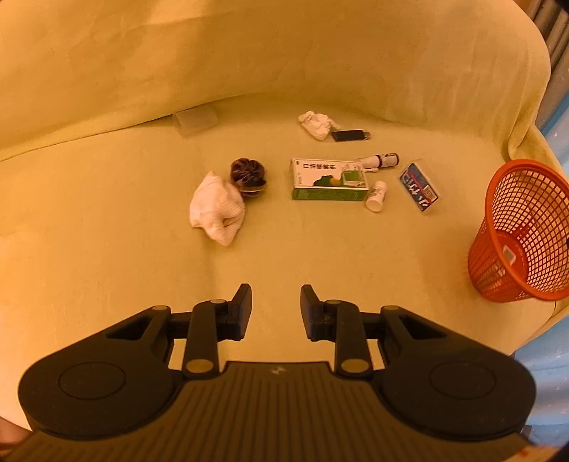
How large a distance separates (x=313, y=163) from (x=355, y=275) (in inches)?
6.87

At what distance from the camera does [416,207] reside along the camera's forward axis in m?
0.429

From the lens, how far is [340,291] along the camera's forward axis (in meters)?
0.340

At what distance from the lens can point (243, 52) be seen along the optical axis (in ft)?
1.109

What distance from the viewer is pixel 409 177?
423mm

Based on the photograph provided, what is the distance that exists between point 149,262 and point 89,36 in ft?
1.224

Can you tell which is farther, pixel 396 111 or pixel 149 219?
pixel 396 111

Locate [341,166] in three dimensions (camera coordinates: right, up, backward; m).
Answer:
(0.095, 0.096, -0.403)

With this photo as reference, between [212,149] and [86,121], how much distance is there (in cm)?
27.4

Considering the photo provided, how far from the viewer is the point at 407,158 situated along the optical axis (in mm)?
489

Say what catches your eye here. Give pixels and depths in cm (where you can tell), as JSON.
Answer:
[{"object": "dark round wrapper", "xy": [248, 174], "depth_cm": 36.9}, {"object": "orange mesh basket", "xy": [523, 231]}, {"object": "yellow-covered sofa seat", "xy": [320, 249], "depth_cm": 36.8}]

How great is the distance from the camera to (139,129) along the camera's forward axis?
1.407 ft

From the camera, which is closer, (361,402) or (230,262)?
(361,402)

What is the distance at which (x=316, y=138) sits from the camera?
1.539ft

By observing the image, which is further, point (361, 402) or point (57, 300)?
point (57, 300)

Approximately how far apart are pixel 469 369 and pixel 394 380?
2.3 cm

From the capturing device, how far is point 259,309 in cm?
32.6

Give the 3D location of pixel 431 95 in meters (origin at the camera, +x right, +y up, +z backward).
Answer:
(0.323, 0.284, -0.457)
